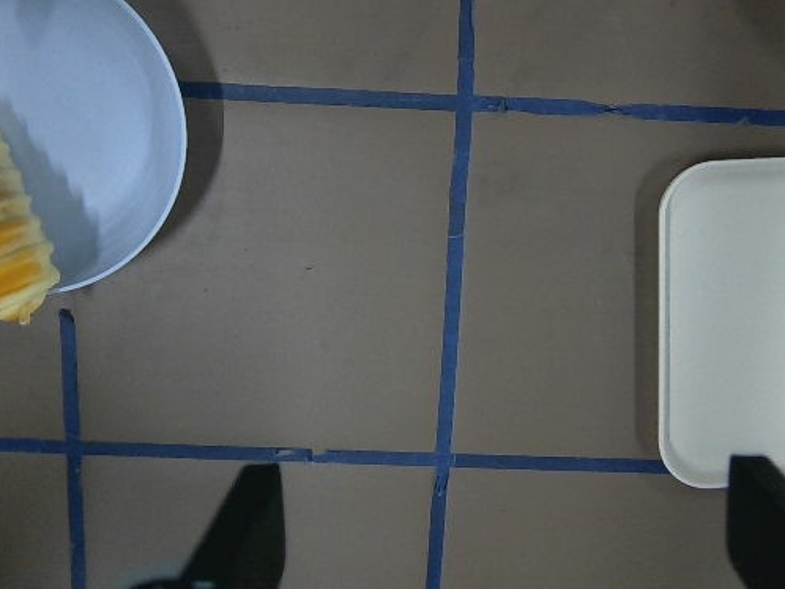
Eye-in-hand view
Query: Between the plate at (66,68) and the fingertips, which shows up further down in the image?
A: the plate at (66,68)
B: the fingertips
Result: B: the fingertips
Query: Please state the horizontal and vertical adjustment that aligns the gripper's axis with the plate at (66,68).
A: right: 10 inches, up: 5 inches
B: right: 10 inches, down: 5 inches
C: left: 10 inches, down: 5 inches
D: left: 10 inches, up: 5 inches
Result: D: left: 10 inches, up: 5 inches
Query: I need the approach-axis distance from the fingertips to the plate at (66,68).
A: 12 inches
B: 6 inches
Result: A: 12 inches
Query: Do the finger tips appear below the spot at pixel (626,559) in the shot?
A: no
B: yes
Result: A: no
